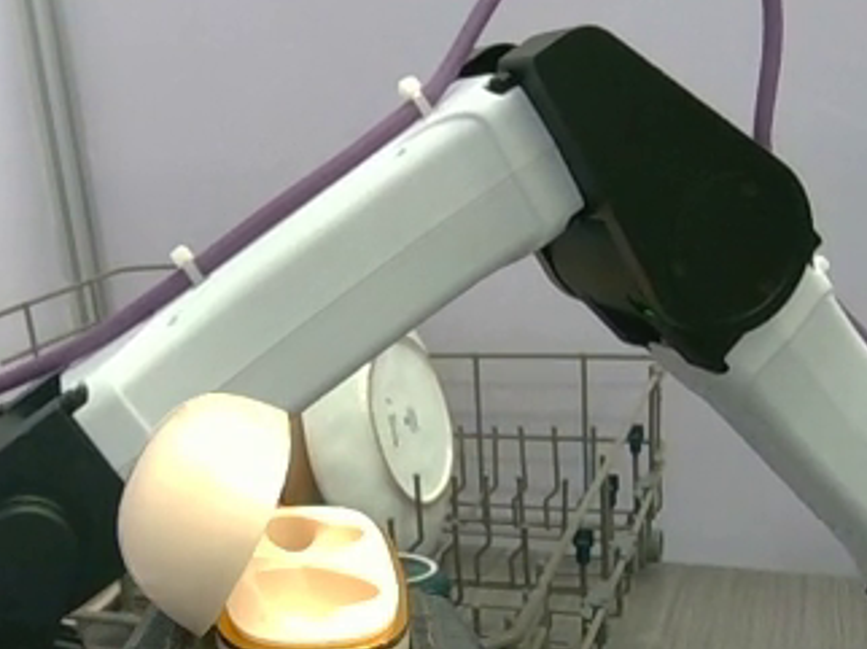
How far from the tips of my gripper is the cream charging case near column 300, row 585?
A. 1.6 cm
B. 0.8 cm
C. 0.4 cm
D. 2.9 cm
D
